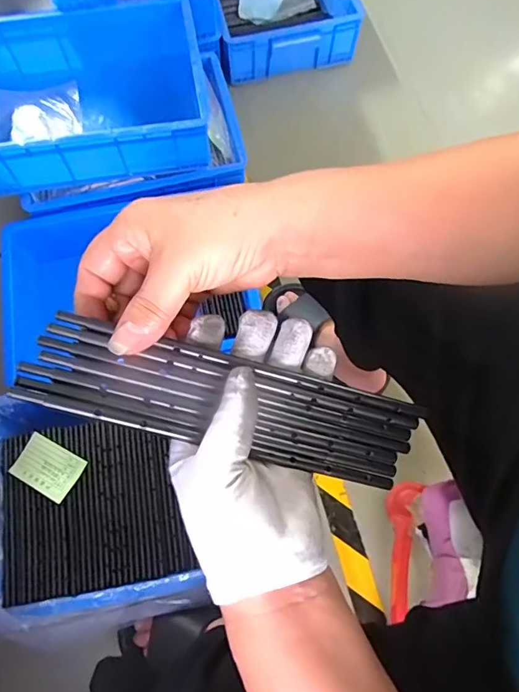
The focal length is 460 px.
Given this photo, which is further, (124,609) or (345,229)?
(124,609)

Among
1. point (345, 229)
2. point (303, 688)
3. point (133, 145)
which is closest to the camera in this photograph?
point (303, 688)

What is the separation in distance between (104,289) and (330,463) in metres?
0.170

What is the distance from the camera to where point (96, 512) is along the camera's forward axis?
629 millimetres

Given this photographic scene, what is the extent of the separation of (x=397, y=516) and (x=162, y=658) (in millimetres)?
382

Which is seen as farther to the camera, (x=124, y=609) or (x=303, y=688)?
(x=124, y=609)

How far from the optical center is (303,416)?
10.90 inches

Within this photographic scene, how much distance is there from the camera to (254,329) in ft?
0.887

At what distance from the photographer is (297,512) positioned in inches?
9.74

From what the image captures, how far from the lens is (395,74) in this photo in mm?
1093

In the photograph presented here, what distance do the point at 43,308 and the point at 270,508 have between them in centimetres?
67.9

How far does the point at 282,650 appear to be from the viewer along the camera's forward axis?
8.55 inches

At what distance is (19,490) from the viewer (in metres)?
0.624

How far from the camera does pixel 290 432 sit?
27.4 cm

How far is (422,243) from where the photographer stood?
0.284m

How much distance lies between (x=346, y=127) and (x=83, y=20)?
61.5cm

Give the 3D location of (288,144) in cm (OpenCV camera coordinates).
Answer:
(7.3, -50.7, 118.0)

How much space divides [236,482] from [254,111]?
1.094 metres

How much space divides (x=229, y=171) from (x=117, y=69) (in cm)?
34.4

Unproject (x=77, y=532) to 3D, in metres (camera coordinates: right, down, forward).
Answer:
(-0.246, 0.253, 0.619)

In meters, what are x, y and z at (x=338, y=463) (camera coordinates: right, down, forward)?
(0.048, 0.071, 0.280)

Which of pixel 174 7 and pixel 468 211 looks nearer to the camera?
pixel 468 211

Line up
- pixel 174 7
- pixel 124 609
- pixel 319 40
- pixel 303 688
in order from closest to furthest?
pixel 303 688 < pixel 124 609 < pixel 174 7 < pixel 319 40
